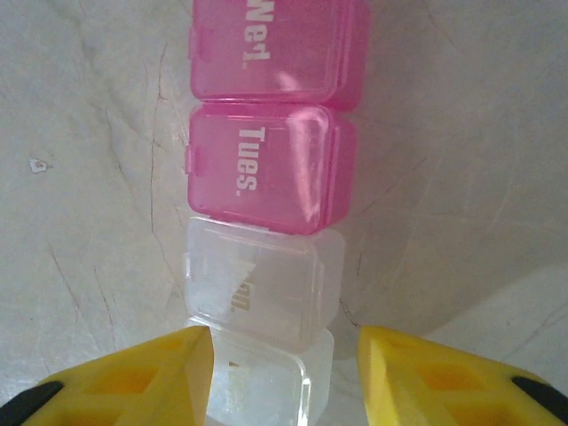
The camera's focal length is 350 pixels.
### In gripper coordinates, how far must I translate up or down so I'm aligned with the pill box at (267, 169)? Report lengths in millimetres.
up 46 mm

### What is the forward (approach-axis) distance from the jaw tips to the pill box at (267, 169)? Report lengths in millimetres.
9 mm

